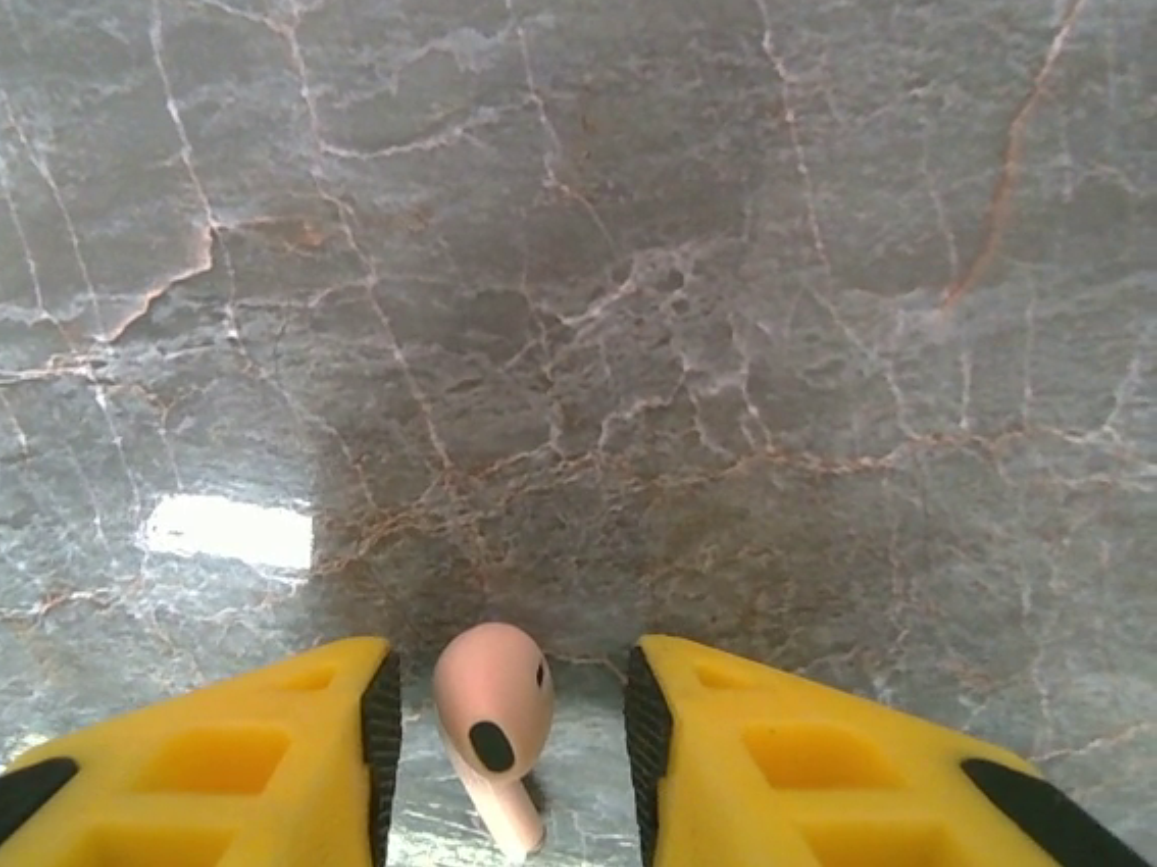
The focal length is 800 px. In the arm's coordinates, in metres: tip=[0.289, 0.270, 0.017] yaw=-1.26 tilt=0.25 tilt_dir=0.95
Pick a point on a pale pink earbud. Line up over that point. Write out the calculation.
Pale pink earbud: at (492, 684)
Going straight down, the gripper lands at: (515, 672)
Gap right in the picture ≈ -0.001 m
Gap up in the picture ≈ 0.003 m
Picture right, in the arm's axes = (cos(yaw), sin(yaw)) = (cos(-1.26), sin(-1.26)) = (0.306, -0.952)
Picture up, in the arm's axes = (-sin(yaw), cos(yaw)) = (0.952, 0.306)
Move = gap right * picture right + gap up * picture up = -0.001 * (0.306, -0.952) + 0.003 * (0.952, 0.306) = (0.003, 0.002) m
New position = tip + move = (0.289, 0.270) + (0.003, 0.002) = (0.292, 0.272) m
Length of the move = sqrt(0.003^2 + 0.002^2) = 0.004 m
Lined up already (within 0.02 m)? 0.004 < 0.02, so yes
